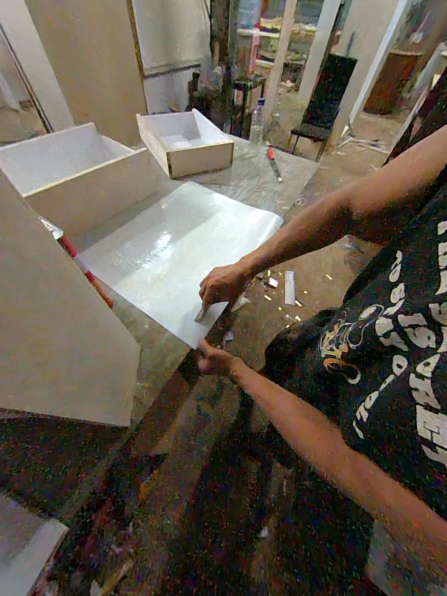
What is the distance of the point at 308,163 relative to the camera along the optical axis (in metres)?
1.082

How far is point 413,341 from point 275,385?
281mm

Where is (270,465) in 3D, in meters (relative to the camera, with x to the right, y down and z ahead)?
(0.072, 0.256, 0.320)

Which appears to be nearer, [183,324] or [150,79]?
[183,324]

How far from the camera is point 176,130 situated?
116.4 cm

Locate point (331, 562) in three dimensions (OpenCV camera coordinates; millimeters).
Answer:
(109, 268, 212)

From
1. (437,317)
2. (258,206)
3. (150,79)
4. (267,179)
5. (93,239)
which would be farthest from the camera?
(150,79)

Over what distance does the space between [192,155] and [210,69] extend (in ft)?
6.254

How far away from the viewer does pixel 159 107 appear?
200.9 cm

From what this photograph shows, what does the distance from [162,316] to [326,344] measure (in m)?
0.406

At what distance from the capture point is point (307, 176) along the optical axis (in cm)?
101.0

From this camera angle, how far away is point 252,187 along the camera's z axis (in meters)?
0.951

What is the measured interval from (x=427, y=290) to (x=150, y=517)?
1.340 ft

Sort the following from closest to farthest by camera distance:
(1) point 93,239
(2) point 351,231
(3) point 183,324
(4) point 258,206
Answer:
(2) point 351,231
(3) point 183,324
(1) point 93,239
(4) point 258,206

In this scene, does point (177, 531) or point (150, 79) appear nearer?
point (177, 531)

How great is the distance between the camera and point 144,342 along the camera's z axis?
512 millimetres

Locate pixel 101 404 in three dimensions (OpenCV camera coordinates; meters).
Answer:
(-0.243, 0.211, 0.416)

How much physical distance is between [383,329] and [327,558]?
24.3 cm

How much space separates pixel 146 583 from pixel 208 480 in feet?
0.387

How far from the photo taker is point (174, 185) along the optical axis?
0.920 m

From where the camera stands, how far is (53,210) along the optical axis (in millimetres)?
634

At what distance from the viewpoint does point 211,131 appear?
3.772ft

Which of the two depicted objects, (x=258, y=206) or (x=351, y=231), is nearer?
(x=351, y=231)
